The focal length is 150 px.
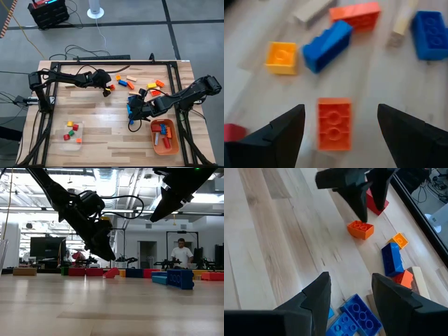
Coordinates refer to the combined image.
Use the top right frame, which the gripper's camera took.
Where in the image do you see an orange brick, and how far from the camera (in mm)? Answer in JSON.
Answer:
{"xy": [334, 123], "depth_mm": 139}

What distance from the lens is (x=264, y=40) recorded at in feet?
0.663

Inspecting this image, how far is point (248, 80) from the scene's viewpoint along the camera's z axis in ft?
0.578

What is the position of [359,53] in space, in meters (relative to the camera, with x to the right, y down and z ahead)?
(0.030, -0.041, 0.204)

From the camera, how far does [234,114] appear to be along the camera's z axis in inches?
6.24

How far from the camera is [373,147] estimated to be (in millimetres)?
157

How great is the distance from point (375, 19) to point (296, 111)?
175mm

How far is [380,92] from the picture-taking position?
183mm

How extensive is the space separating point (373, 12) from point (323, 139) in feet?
0.533

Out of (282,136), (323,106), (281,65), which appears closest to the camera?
(282,136)

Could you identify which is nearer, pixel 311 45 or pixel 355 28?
pixel 311 45

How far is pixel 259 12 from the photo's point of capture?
0.223 m

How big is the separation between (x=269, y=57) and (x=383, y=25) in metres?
0.167

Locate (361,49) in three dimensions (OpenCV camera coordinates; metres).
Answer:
(0.033, -0.046, 0.207)

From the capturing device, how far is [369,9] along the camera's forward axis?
0.637ft

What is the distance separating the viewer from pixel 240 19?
21.4 centimetres

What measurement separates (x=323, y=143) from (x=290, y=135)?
0.069 metres

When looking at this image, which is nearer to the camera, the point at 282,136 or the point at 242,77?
the point at 282,136
